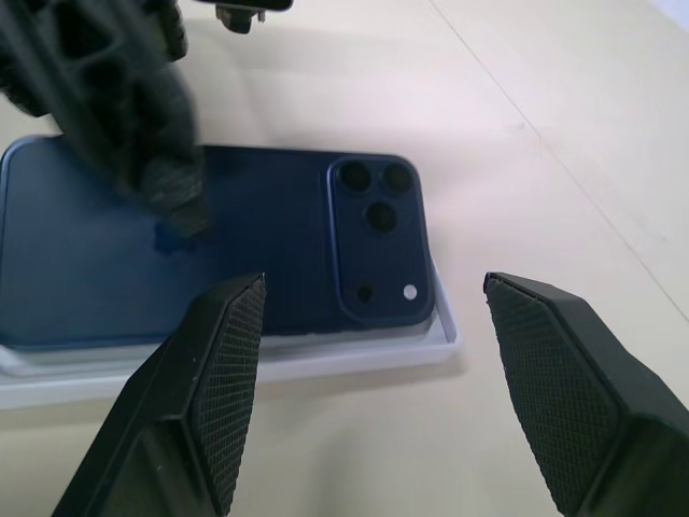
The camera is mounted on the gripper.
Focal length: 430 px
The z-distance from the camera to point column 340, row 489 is 12.7cm.
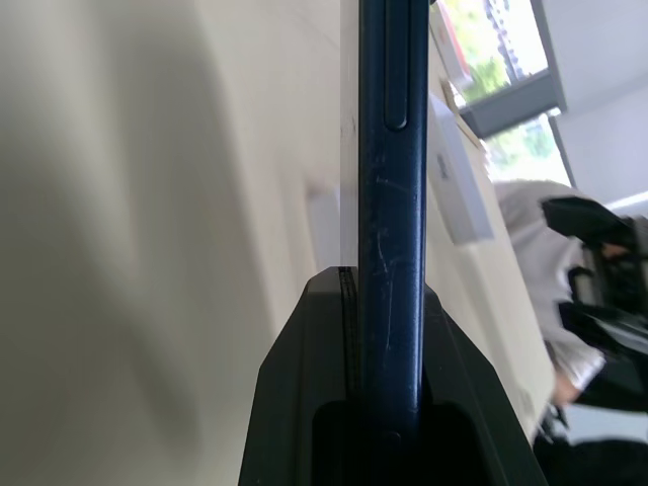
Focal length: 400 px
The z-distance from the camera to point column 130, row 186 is 12.0cm.
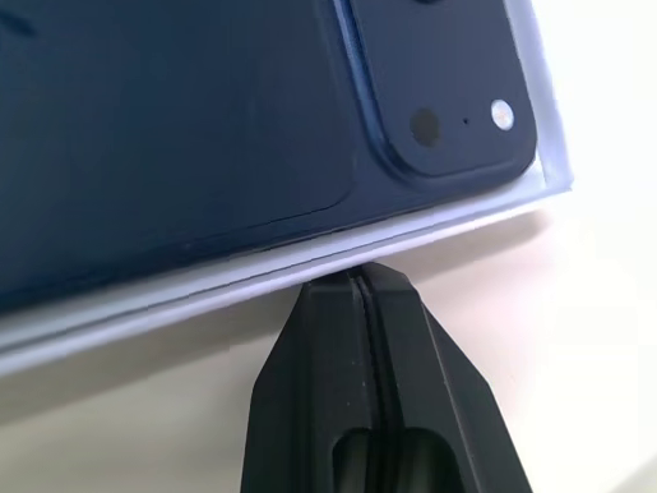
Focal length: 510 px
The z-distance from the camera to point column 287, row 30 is 8.4cm.
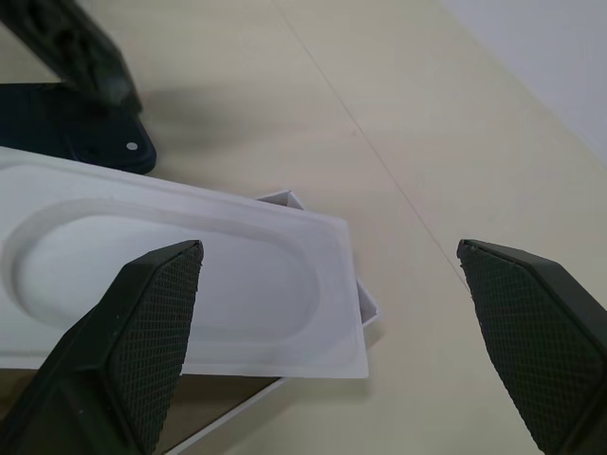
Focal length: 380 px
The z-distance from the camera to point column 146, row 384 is 6.7cm.
